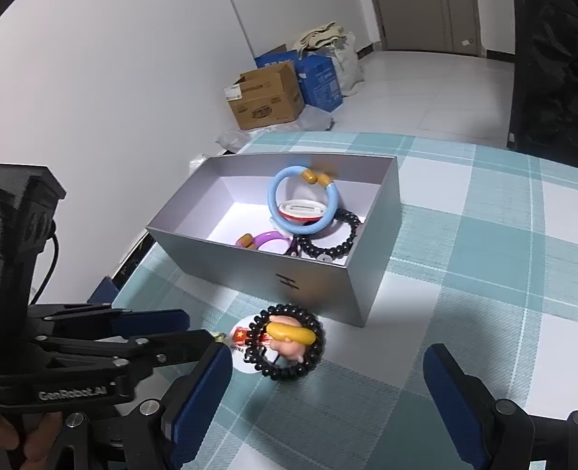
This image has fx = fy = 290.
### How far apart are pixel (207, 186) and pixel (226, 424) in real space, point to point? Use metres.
0.211 m

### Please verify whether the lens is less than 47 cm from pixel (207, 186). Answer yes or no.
yes

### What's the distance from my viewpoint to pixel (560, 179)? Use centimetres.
18.7 cm

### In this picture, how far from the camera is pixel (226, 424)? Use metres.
0.154 m

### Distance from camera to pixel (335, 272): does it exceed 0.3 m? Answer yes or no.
no

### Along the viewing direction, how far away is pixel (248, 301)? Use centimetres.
21.7 cm

